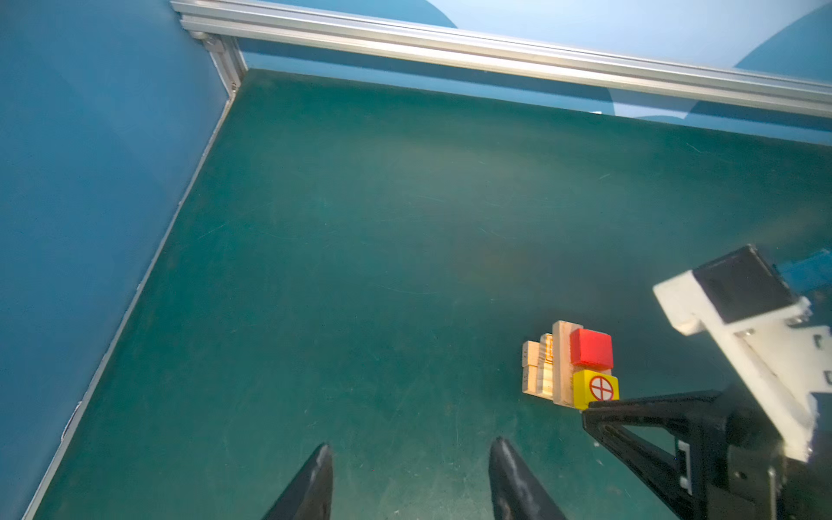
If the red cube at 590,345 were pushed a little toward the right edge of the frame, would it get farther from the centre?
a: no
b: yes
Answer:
b: yes
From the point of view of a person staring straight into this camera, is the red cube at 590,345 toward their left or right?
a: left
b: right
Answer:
a: left
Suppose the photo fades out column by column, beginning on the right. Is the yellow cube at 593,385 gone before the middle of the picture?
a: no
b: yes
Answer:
b: yes
